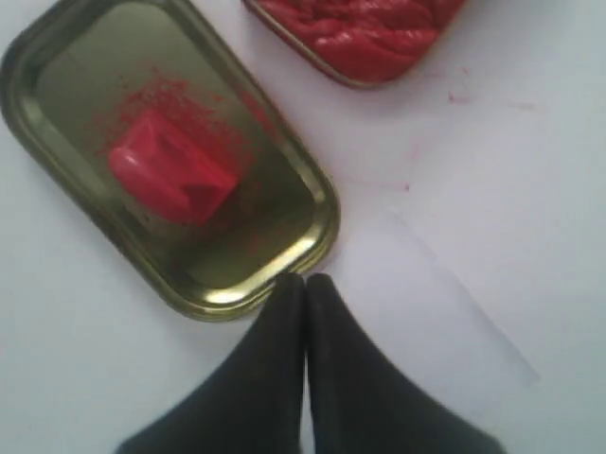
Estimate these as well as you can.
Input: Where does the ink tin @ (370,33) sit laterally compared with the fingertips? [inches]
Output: Should be 1.1 in right.
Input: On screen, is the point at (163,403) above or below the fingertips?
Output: The point at (163,403) appears below the fingertips in the photo.
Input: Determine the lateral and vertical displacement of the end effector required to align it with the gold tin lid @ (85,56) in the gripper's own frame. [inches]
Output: The gripper should go 3.3 in left and 2.4 in up.
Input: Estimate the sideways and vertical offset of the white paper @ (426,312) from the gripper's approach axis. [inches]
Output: Aligning the claw with the white paper @ (426,312) in the gripper's frame takes 2.2 in right and 1.8 in down.
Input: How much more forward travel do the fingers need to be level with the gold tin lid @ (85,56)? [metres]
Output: 0.096 m.
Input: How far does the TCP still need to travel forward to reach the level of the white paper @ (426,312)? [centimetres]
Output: 7.4 cm or so.
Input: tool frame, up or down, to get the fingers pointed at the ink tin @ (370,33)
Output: In the gripper's frame, the vertical direction toward the ink tin @ (370,33) is up.
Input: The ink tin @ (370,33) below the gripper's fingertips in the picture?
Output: No.
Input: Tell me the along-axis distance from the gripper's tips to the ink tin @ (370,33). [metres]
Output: 0.090 m from the fingertips.
